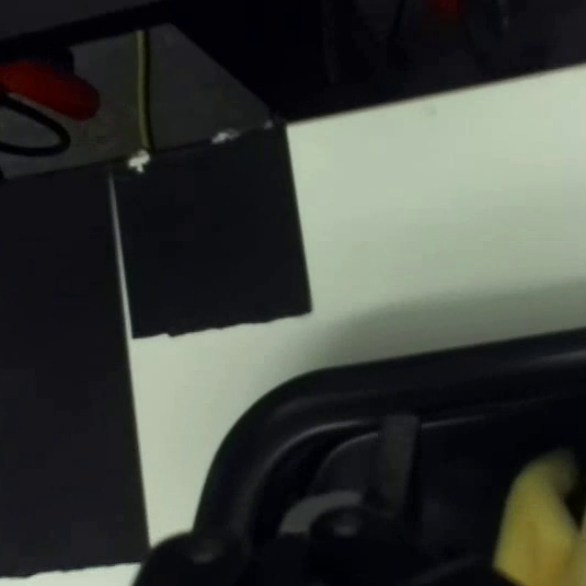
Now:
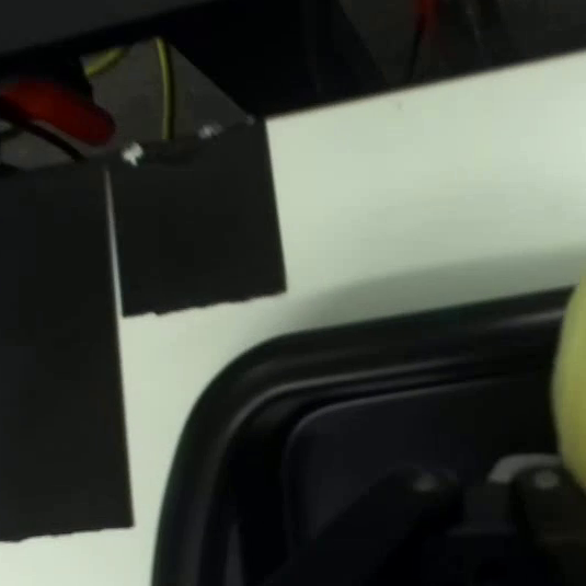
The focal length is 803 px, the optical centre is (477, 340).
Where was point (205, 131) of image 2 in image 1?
[219, 137]
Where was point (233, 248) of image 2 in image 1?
[252, 264]
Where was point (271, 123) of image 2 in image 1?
[292, 128]
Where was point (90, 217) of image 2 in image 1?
[94, 228]
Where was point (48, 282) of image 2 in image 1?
[50, 299]
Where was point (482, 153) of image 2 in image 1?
[523, 164]
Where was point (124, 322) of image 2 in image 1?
[134, 344]
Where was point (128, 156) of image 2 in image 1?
[134, 162]
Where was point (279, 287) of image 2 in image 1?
[305, 308]
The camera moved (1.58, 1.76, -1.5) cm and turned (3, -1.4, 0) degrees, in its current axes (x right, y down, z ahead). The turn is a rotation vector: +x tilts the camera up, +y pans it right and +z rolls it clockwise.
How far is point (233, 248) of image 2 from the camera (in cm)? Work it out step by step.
In image 1: (252, 264)
Lens distortion: small
Corrected for the turn = (252, 264) rotated by (-3, 1.4, 0) degrees = (274, 307)
Shift in y = 307 - 248 = 59 px
Pixels from centre = 307 - 340 = -33 px
Depth = (focal length * move down - pixels from centre * move ahead) / shift = (803 * 1.76 - (-33) * (-1.5)) / 59 = (1413.28 - 49.5) / 59 = 1363.78 / 59 = 23.1 cm
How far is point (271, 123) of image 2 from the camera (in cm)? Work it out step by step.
In image 1: (292, 128)
Lens distortion: small
Corrected for the turn = (292, 128) rotated by (-3, 1.4, 0) degrees = (315, 173)
Shift in y = 173 - 123 = 50 px
Pixels from centre = 173 - 340 = -167 px
Depth = (focal length * move down - pixels from centre * move ahead) / shift = (803 * 1.76 - (-167) * (-1.5)) / 50 = (1413.28 - 250.5) / 50 = 1162.78 / 50 = 23.3 cm
